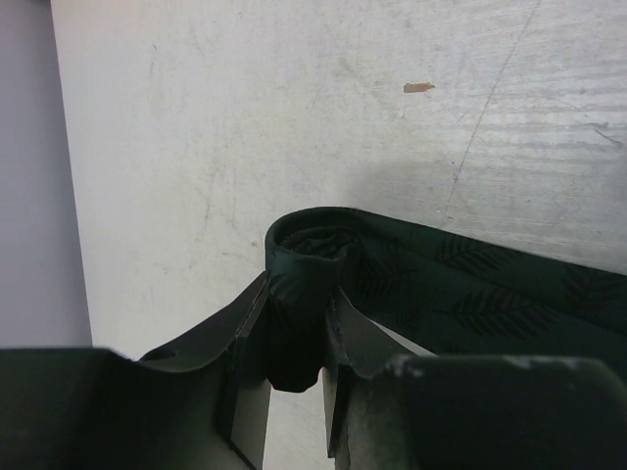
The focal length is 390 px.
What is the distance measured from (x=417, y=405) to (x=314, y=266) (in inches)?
3.61

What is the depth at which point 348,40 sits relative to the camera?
0.16 metres

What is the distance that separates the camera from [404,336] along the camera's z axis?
0.17 metres

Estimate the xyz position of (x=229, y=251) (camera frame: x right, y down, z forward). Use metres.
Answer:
(-0.051, 0.007, 0.242)

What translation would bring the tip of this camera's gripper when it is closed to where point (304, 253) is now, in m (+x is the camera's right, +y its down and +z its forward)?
(0.002, -0.012, 0.009)

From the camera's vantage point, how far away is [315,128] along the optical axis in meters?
0.18

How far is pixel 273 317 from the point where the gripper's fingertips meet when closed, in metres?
0.03

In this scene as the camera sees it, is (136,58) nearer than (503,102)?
No

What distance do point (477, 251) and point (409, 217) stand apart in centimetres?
3.0

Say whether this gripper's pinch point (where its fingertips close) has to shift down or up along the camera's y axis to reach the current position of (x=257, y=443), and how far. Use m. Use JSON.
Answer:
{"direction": "down", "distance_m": 0.043}

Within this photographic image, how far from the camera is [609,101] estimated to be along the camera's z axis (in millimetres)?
110

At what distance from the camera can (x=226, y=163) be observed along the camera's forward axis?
0.23 m

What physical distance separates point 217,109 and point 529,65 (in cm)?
16.6

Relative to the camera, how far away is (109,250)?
1.213 ft

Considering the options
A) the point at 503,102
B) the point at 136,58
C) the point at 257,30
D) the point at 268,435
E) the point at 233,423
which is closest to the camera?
the point at 233,423

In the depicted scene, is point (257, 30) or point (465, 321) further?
point (257, 30)

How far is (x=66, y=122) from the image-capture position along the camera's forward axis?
15.50 inches

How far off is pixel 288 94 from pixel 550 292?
143 millimetres

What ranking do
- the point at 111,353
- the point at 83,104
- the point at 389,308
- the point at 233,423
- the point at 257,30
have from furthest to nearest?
the point at 83,104 > the point at 257,30 > the point at 389,308 > the point at 233,423 > the point at 111,353

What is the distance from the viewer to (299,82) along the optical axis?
18.5 cm

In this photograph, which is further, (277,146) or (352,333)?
(277,146)

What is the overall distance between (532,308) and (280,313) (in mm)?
86

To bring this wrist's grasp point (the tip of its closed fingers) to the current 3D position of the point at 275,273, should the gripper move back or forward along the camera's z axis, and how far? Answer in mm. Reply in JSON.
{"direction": "back", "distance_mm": 20}

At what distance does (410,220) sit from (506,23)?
0.245ft

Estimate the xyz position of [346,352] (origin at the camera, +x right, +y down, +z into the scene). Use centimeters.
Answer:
(0.7, 2.2, 7.7)

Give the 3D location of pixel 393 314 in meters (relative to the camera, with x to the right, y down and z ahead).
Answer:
(0.036, 0.033, 0.167)

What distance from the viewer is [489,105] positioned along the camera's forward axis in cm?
13.2
